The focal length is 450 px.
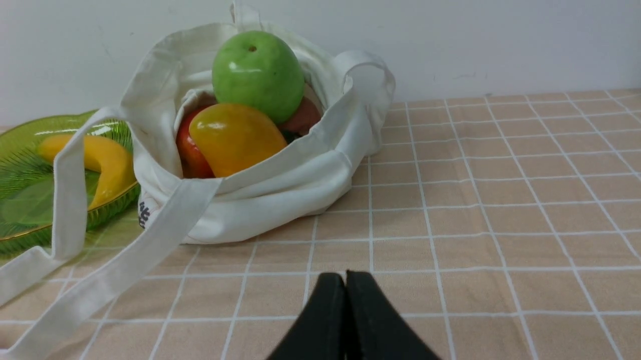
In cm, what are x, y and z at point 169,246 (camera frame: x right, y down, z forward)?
(-10.6, 3.9, 30.1)

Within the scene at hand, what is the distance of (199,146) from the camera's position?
1.130 ft

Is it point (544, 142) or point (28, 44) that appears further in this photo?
point (28, 44)

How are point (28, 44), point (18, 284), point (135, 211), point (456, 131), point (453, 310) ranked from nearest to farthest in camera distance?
point (453, 310), point (18, 284), point (135, 211), point (456, 131), point (28, 44)

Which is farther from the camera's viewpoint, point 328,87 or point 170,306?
point 328,87

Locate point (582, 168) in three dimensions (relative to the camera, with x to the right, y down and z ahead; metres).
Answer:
(0.238, -0.018, 0.431)

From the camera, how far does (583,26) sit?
0.519 metres

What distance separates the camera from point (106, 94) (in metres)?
0.605

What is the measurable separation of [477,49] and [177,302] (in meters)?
0.433

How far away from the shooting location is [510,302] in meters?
0.311

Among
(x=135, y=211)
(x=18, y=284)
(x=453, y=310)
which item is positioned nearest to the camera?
(x=453, y=310)

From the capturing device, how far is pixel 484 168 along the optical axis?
44.6cm

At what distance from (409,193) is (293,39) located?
18.6 centimetres

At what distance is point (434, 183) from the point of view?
17.02 inches

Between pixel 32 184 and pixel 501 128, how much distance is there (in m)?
0.526

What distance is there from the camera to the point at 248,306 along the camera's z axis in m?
0.328

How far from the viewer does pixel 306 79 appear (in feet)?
1.430

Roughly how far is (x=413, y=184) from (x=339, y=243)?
107 mm

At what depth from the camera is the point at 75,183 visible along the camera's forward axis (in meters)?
0.367

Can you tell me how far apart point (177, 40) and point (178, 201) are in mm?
211

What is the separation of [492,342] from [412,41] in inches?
14.63

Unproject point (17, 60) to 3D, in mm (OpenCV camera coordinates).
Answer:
(-401, -164, 582)

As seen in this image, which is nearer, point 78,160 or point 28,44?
point 78,160
